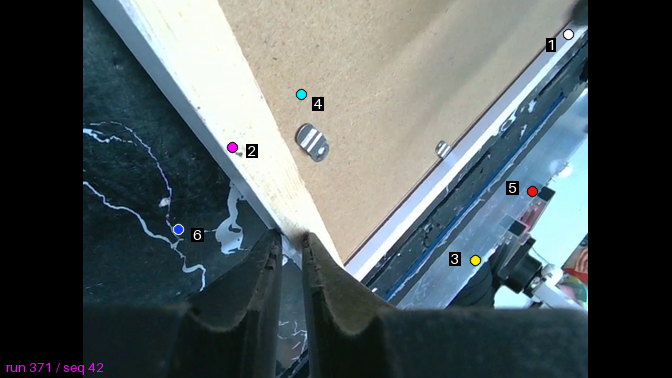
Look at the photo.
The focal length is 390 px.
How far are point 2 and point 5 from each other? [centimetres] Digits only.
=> 80.6
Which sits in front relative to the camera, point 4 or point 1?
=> point 4
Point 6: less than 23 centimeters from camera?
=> yes
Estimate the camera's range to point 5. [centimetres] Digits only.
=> 79.1
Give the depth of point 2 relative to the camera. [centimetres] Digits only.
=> 9.3
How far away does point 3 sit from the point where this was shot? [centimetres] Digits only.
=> 76.5
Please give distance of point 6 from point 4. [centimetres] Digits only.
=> 5.8
